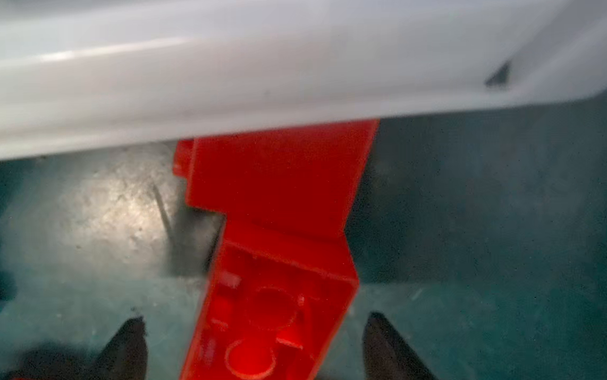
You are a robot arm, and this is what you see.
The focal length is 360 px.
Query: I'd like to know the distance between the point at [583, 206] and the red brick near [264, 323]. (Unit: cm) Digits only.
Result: 9.2
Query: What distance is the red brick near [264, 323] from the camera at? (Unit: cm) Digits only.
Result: 9.0
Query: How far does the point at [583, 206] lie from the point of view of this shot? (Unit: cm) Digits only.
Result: 11.4
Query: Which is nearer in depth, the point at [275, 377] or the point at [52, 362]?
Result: point at [275, 377]
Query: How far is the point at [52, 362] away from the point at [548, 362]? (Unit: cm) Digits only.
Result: 16.6
